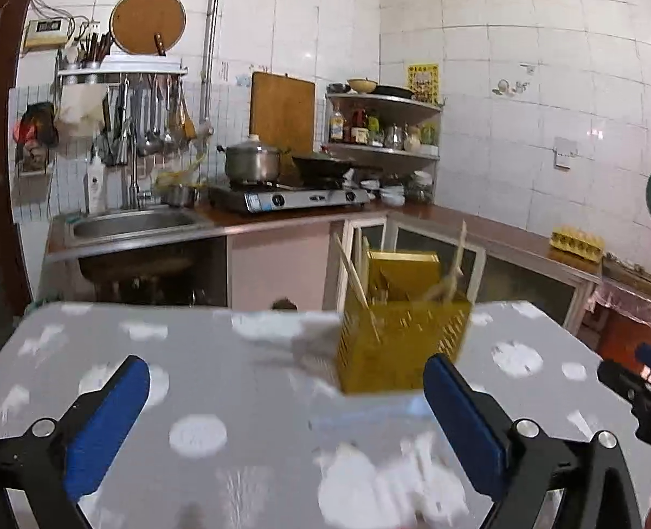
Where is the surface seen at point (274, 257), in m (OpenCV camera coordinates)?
(-0.203, -0.029, 1.332)

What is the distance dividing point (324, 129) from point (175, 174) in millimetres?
1001

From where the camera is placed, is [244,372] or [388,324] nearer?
[388,324]

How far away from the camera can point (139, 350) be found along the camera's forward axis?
406 millimetres

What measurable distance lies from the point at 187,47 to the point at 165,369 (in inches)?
59.64

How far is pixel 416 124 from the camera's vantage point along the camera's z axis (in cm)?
199.4

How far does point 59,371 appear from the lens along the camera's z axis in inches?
12.43

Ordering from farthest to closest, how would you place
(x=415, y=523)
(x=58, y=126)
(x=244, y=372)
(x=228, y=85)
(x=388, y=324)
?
1. (x=228, y=85)
2. (x=58, y=126)
3. (x=244, y=372)
4. (x=388, y=324)
5. (x=415, y=523)

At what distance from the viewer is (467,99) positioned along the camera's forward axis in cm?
176.2

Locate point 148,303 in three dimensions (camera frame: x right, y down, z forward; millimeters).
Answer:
(-704, 156, 1207)

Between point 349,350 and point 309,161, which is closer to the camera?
point 349,350

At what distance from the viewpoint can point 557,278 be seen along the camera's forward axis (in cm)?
110.8

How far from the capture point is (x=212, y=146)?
1513mm

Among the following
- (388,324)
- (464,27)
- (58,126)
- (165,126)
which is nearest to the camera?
(388,324)

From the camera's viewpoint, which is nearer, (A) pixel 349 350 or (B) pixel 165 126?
(A) pixel 349 350

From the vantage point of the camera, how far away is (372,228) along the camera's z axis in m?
1.646

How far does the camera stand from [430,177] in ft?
6.497

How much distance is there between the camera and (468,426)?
7.8 cm

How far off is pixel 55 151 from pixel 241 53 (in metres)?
1.034

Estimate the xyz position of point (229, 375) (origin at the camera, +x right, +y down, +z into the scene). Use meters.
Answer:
(-0.121, 0.142, 0.400)

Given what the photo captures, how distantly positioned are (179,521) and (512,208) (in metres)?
2.017

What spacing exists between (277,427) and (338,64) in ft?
7.035

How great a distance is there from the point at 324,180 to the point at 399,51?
50.95 inches
